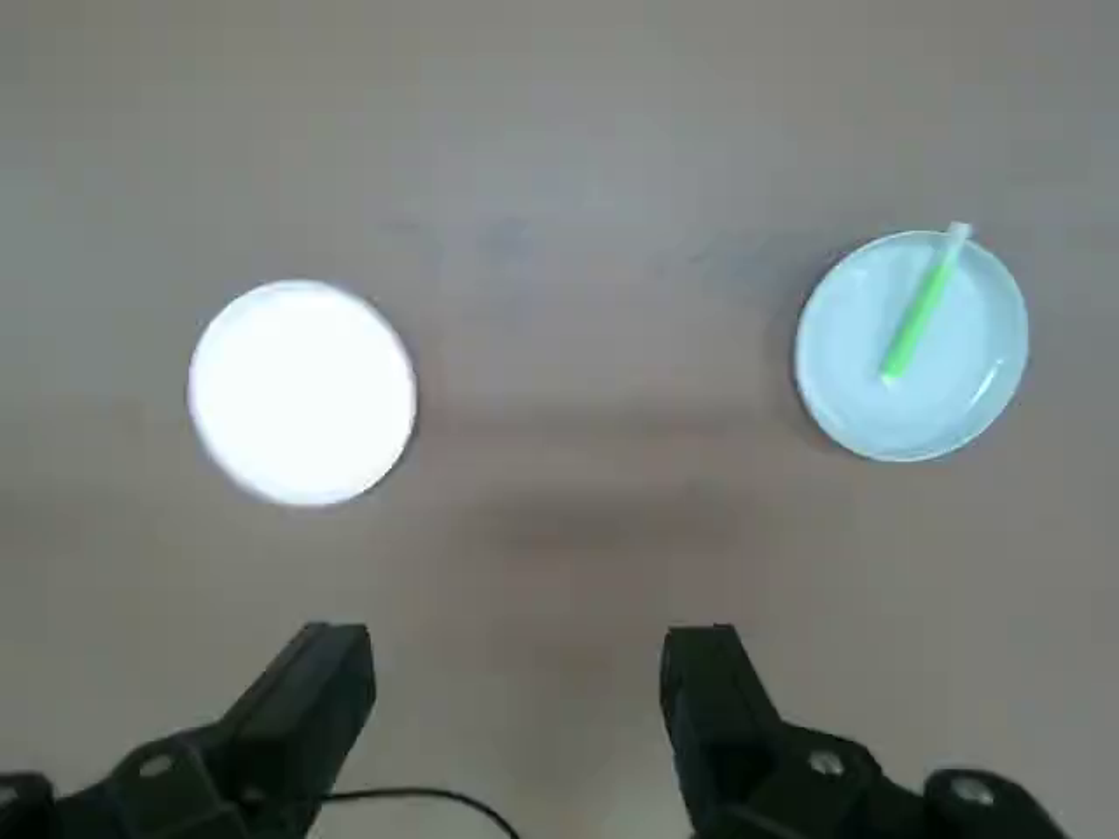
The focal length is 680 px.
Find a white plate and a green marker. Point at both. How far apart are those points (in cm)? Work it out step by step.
White plate: at (962, 380), depth ~ 55.8 cm
Green marker: at (927, 298), depth ~ 53.7 cm
Gap in the image plane ~ 7.6 cm
Depth gap = 55.8 - 53.7 = 2.1 cm
Distance = sqrt(gap in the image plane**2 + depth gap**2) = sqrt(7.6**2 + 2.1**2) = 7.9 cm
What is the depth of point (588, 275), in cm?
55.3
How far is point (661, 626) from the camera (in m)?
0.600
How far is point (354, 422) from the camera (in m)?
0.563
